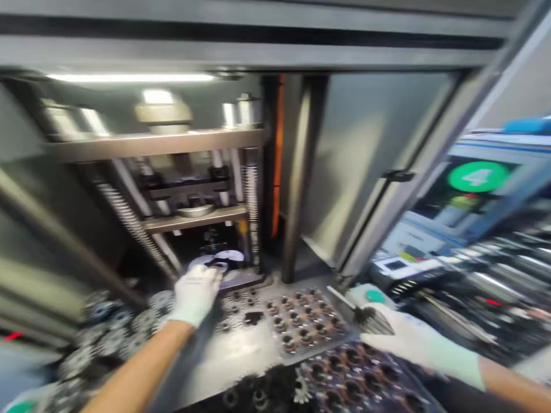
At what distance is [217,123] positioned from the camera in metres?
0.278

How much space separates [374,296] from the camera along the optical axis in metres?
0.470

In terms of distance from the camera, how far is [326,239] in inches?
25.39

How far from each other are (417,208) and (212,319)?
3.649 ft

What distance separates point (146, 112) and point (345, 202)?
0.484m

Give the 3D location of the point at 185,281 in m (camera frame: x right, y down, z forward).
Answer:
(-0.190, 0.212, 0.361)

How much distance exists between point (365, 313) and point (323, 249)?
313 mm

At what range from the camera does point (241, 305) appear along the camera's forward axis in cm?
48.8

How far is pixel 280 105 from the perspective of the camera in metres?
0.359

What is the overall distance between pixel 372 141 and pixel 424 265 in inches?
20.66

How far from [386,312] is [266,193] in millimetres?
404

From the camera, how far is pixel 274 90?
0.338m

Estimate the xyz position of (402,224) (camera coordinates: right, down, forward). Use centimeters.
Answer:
(70.4, 13.7, 110.4)

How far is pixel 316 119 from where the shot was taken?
26.0cm

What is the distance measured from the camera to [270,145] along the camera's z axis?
16.07 inches

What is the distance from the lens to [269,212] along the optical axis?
1.793 feet

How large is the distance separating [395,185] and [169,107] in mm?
358

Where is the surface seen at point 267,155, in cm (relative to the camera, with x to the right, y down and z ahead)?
(-2.0, -16.0, 42.1)
